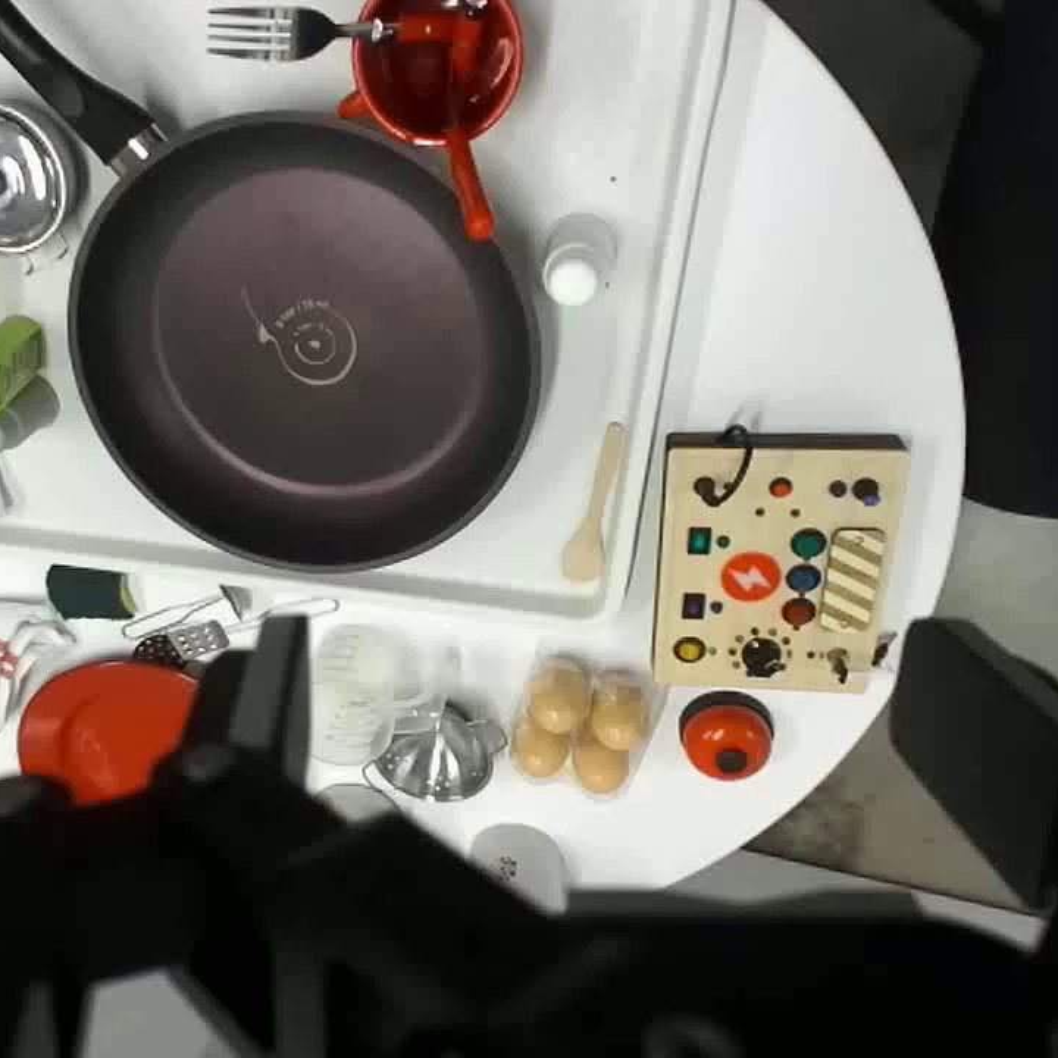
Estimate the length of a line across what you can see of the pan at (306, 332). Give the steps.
Real span ≈ 27.5 cm
Edge pixels: (143, 491), (280, 113)
Apparent span = √((280 − 143)² + (491 − 113)²) = 402 px
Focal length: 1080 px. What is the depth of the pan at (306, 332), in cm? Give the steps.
Distance = focal length × real span ÷ apparent span = 1080 × 27.5 ÷ 402 = 73.9 cm
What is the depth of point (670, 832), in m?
0.923
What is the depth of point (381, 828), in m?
0.097
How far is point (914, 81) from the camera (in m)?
1.242
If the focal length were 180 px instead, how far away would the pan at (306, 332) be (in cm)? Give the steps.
Distance = focal length × real span ÷ apparent span = 180 × 27.5 ÷ 402 = 12.3 cm
